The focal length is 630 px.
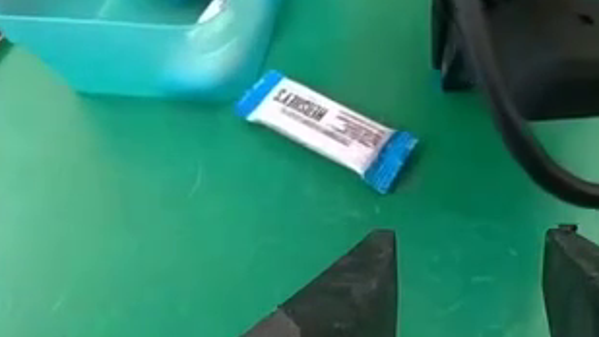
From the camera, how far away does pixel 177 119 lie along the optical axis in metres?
0.350

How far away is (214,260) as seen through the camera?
302 millimetres

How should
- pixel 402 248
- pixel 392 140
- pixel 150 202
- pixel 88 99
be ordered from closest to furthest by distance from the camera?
pixel 402 248
pixel 392 140
pixel 150 202
pixel 88 99

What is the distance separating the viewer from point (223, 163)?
32.8cm

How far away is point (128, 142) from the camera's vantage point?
0.348m

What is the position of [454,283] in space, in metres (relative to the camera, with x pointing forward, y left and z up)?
(0.269, -0.068, -0.051)

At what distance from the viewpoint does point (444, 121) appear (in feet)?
1.026

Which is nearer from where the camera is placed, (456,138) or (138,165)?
(456,138)

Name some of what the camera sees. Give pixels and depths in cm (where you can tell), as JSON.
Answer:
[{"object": "teal bucket", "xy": [80, 4]}, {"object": "loose packet", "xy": [328, 130], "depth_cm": 31.3}]

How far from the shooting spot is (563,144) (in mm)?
291

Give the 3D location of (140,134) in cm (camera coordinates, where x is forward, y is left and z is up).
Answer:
(34.9, 8.1, 1.8)

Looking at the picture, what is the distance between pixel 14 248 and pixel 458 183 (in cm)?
21.4

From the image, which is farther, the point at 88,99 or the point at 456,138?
the point at 88,99

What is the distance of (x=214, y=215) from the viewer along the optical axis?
1.030 ft

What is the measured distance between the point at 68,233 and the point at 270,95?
117 mm

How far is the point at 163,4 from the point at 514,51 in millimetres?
259

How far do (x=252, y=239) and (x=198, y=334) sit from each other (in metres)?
0.048

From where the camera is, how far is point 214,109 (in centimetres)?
34.9
